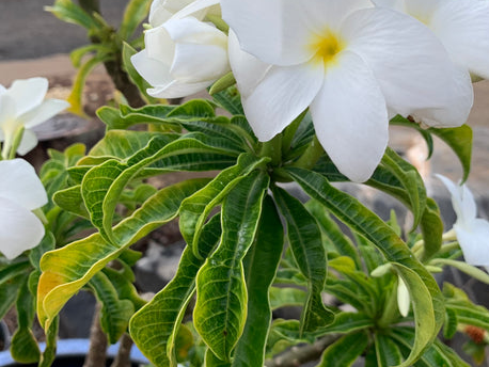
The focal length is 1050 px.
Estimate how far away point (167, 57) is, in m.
0.55
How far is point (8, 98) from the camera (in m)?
0.71
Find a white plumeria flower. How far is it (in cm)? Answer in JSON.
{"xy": [330, 54], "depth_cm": 52.0}
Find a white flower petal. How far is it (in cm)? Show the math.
Location: (351, 117)
Edges: (343, 51), (359, 181)
Span in the image = sqrt((359 - 343)^2 + (181 - 51)^2) = 131 px
Actual span ≈ 6.2 cm
Depth = focal length * actual span / span in the image = 1050 * 6.2 / 131 = 49.7 cm
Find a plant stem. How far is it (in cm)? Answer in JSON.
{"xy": [298, 356], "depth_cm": 81.4}
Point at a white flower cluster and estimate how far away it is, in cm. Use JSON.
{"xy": [344, 24], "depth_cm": 50.7}
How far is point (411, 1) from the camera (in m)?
0.51
